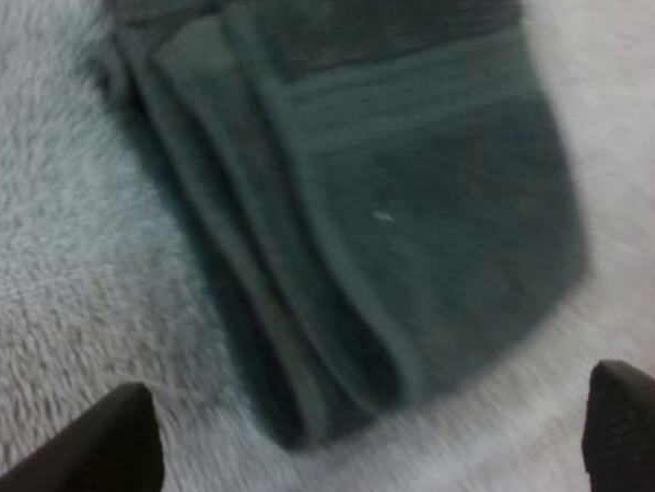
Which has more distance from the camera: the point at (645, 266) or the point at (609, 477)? the point at (645, 266)
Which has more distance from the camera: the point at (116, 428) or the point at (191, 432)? the point at (191, 432)
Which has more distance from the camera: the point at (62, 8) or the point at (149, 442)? the point at (62, 8)
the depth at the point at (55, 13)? 17.4 cm
